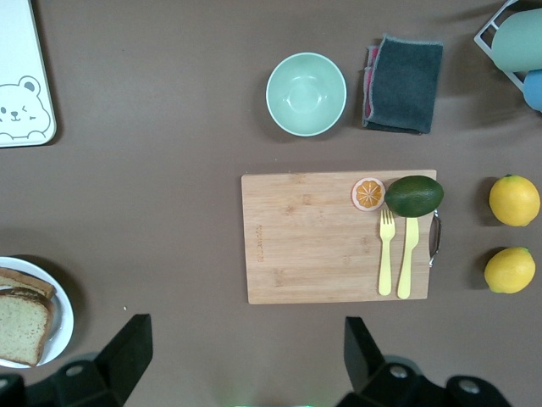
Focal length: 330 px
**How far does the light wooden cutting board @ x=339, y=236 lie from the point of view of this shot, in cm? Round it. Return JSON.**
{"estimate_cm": 57}

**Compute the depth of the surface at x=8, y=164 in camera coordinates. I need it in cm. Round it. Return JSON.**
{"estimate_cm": 57}

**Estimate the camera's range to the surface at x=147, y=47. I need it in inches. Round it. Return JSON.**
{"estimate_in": 21}

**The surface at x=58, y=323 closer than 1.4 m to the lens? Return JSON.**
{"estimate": true}

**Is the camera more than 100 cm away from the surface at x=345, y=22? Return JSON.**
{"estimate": false}

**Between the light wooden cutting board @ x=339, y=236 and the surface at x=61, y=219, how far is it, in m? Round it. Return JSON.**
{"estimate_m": 0.50}

